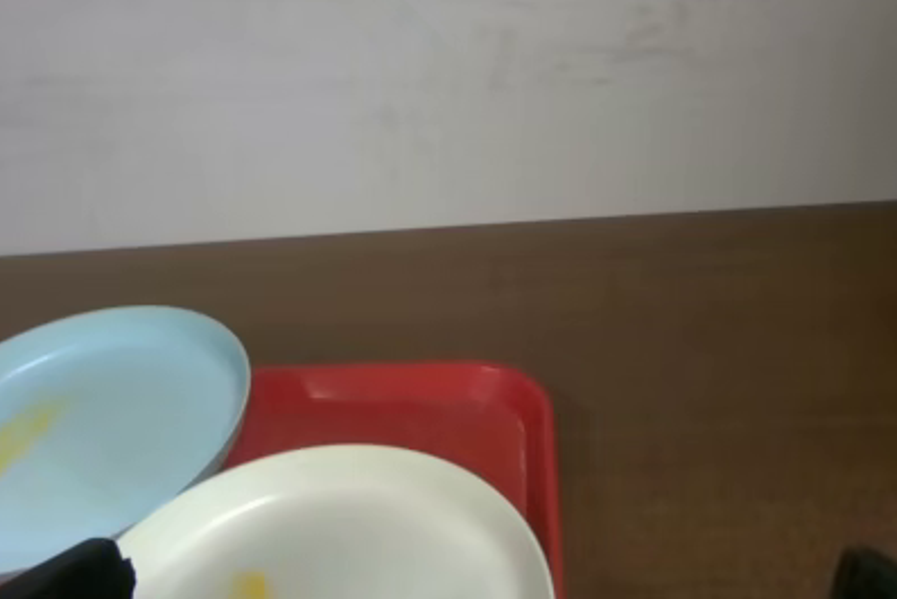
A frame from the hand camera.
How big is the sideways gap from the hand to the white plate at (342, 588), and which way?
Estimate: 5.5 centimetres left.
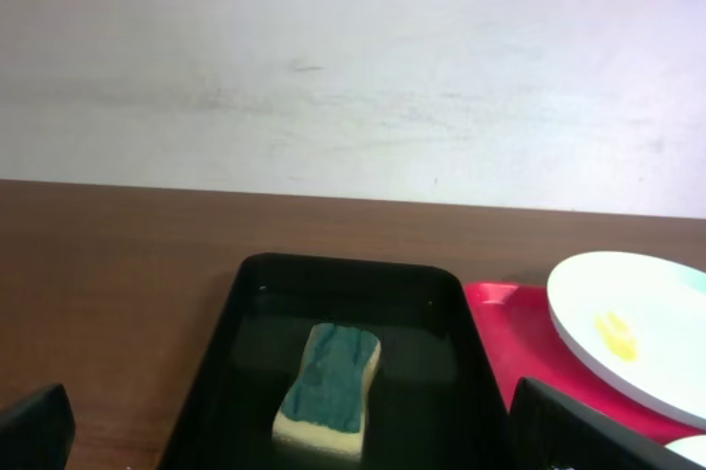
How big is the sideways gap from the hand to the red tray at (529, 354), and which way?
Estimate: 18.9 centimetres right.
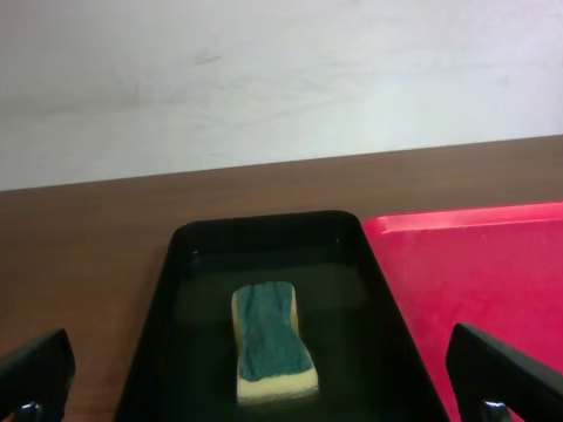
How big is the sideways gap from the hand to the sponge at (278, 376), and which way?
Estimate: 1.1 centimetres right.
